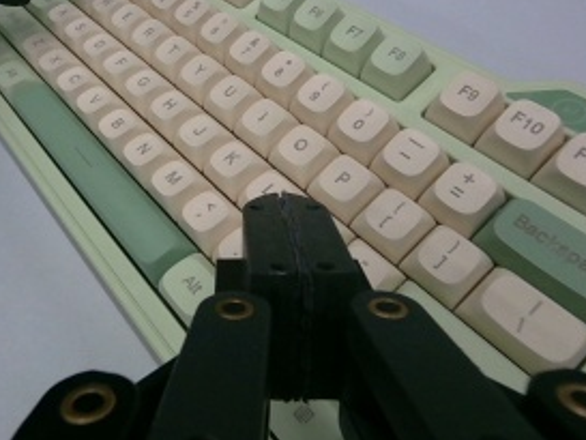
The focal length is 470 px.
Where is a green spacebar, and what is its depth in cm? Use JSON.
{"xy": [155, 245], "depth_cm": 14.9}
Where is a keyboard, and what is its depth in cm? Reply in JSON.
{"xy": [187, 89], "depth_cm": 18.4}
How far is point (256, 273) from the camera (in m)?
0.072
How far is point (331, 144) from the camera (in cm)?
15.4
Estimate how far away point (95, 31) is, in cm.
21.3
